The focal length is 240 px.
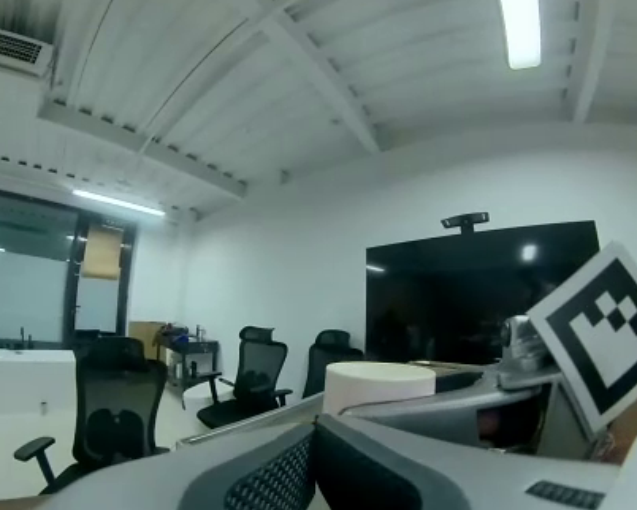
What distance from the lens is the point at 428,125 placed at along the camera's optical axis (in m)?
1.90

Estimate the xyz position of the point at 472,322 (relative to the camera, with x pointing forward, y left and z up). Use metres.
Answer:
(0.998, -0.741, -0.293)

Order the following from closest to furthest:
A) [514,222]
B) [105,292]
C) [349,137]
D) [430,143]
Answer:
[514,222], [430,143], [349,137], [105,292]

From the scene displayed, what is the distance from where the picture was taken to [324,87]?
1.49 m

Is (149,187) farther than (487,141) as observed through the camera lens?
Yes

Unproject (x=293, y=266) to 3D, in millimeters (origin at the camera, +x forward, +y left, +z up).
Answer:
(2321, 238, -111)

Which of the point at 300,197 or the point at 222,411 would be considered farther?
the point at 300,197

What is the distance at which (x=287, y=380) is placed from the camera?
1.99 m

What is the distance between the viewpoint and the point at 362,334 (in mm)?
1764

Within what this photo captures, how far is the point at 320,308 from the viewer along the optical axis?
2038 millimetres

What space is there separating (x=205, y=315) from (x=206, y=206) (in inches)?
66.25

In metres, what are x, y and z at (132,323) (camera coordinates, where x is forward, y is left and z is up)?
(2.777, 2.659, -0.872)

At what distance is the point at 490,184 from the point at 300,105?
5.083 feet

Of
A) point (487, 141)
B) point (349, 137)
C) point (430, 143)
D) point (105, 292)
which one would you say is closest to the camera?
point (487, 141)

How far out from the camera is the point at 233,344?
252.5cm

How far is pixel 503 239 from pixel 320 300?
144.9 centimetres

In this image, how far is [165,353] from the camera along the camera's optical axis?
2841mm

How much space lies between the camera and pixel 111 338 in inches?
36.94

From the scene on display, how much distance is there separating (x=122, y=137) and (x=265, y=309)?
7.359ft

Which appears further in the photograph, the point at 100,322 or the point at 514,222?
the point at 100,322

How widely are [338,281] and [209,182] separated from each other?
73.60 inches

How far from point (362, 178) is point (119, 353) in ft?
7.18

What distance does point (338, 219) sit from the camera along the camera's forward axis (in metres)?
2.18
